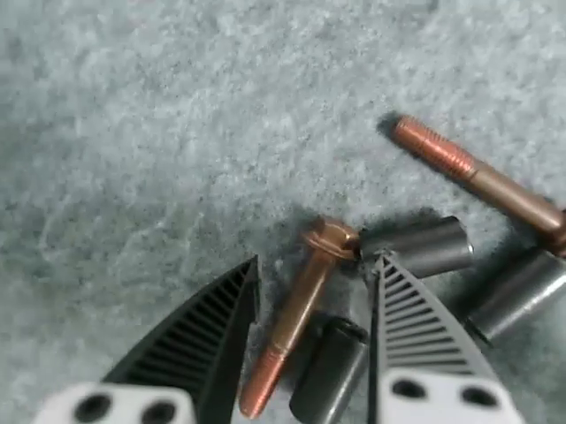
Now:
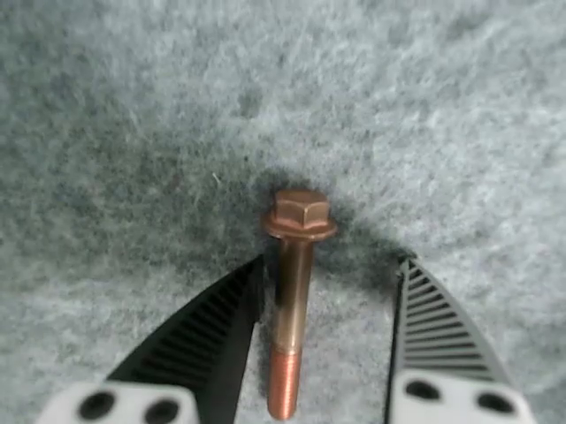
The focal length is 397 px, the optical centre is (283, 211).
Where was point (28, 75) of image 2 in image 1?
out of view
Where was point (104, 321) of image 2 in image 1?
out of view
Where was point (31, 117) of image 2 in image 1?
out of view
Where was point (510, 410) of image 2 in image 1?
on the gripper
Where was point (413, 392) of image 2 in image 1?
on the gripper
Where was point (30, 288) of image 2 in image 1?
out of view
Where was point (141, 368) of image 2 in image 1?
on the gripper
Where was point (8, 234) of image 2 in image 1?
out of view
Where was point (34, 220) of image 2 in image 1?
out of view
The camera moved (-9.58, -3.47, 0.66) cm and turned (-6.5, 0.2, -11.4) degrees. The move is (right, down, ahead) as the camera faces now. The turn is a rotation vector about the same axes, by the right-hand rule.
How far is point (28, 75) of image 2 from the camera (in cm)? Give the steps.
Match in image 1: out of view, so can't triangulate
Depth ~ 10.7 cm
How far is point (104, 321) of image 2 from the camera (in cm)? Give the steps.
Match in image 1: out of view, so can't triangulate
Depth ~ 12.4 cm
